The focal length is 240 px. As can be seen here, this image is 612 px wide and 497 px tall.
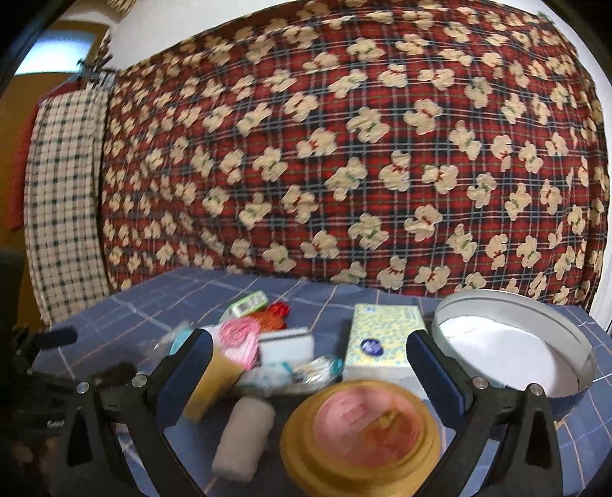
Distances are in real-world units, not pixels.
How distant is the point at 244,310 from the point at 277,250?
0.215m

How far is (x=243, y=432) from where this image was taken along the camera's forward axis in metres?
0.146

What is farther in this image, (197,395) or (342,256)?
(342,256)

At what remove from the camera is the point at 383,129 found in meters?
0.366

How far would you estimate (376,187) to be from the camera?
41.0cm

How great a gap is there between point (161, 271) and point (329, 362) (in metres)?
0.698

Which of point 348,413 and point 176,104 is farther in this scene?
point 176,104

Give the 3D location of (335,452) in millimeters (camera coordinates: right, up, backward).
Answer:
(16, -117, -110)

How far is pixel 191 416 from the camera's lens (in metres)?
0.157

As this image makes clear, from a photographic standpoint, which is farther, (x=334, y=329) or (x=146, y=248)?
(x=146, y=248)

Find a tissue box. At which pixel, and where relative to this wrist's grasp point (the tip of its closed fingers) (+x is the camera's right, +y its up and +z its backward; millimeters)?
(383, 344), offset (75, -47, -93)

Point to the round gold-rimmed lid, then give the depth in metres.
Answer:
[362, 432], 0.125 metres

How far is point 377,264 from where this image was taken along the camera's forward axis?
1.533ft

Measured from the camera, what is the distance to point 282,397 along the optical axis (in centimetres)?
21.8

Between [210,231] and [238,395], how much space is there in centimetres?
45.5

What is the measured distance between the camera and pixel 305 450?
11.4cm

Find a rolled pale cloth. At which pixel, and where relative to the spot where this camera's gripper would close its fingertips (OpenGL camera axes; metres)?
(243, 436), offset (-0.052, -0.099, -0.014)

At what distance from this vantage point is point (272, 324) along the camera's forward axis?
297 mm

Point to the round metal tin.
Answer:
(513, 344)

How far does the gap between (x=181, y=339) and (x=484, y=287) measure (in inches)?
22.19

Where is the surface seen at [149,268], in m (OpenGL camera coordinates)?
(-0.564, -0.019, -0.694)
